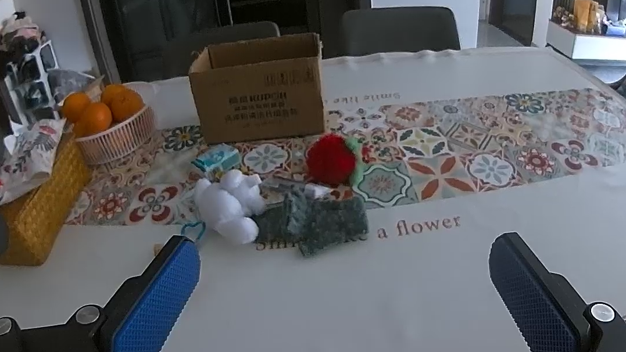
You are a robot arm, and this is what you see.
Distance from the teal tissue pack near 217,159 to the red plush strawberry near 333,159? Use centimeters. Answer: Best guess: 19.5 cm.
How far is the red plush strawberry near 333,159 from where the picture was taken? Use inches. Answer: Roughly 20.4 in from the viewpoint.
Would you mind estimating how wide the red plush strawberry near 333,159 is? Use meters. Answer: Close to 0.082 m.
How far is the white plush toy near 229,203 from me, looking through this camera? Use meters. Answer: 0.441 m, roughly.
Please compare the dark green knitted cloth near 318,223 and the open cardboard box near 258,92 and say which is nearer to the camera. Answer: The dark green knitted cloth is in front.
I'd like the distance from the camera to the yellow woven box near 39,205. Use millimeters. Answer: Its depth is about 408 mm.
